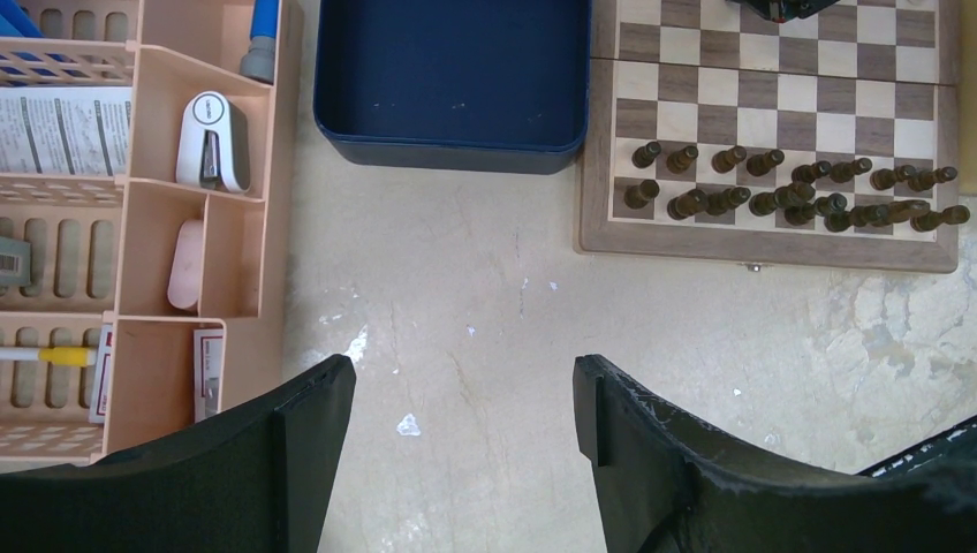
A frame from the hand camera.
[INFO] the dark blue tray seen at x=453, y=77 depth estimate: 15.1 in
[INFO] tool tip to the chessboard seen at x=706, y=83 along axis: 10.8 in
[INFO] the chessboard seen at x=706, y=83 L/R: Right
